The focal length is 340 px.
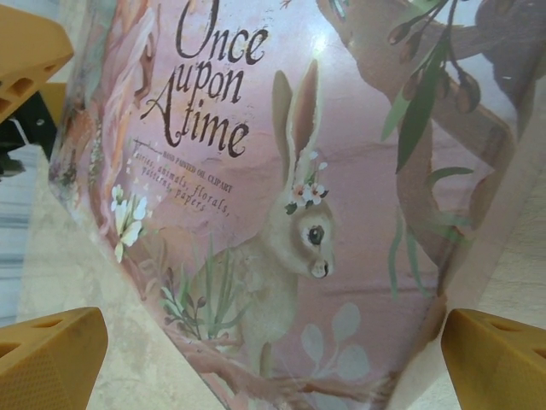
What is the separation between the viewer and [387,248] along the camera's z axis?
67mm

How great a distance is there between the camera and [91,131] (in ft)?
0.60

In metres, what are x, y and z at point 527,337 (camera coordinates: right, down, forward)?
(0.057, 0.030, 0.074)

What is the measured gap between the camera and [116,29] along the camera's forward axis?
0.562 ft

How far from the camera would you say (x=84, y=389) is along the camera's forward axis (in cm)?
8.6

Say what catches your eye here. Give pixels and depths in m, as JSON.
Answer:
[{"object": "pink tin", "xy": [281, 171], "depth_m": 0.088}]

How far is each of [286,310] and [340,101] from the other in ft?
0.17

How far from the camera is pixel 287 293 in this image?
0.08 m

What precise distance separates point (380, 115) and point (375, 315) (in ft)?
0.14

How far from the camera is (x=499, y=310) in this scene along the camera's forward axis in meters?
0.12

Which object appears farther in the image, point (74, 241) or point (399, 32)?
point (74, 241)

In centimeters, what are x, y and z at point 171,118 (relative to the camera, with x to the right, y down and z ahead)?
(-3.9, -3.3, 13.1)

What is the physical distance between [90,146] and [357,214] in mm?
167

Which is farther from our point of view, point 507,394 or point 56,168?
point 56,168

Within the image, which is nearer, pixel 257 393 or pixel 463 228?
pixel 463 228

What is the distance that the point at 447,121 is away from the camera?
0.202 feet

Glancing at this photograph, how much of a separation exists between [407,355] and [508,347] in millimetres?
24

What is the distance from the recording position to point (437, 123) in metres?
0.06
